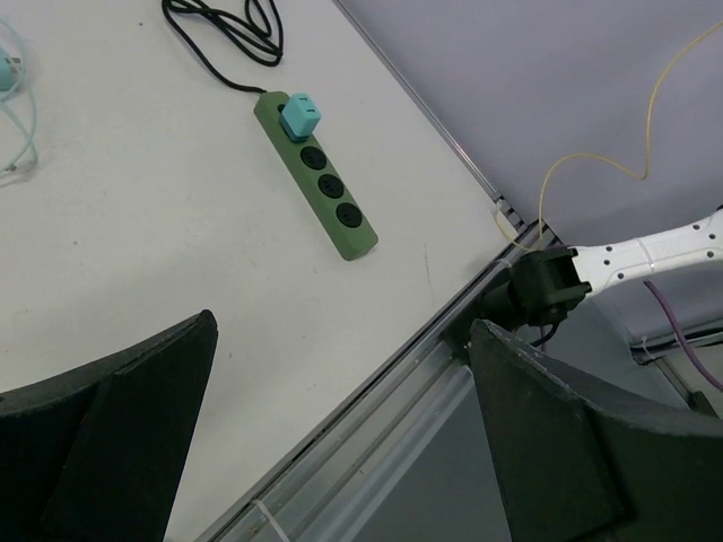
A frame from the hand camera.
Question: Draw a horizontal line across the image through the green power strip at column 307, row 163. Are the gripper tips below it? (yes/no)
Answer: Yes.

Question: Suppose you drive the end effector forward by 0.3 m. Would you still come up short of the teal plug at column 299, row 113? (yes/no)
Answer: Yes.

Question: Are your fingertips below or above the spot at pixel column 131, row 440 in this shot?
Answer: Above.

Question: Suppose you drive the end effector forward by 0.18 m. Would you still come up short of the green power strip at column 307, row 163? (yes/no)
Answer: Yes.

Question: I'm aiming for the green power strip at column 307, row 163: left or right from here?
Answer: Left.

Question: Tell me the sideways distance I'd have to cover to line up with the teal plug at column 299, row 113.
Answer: 2.8 in to the left.

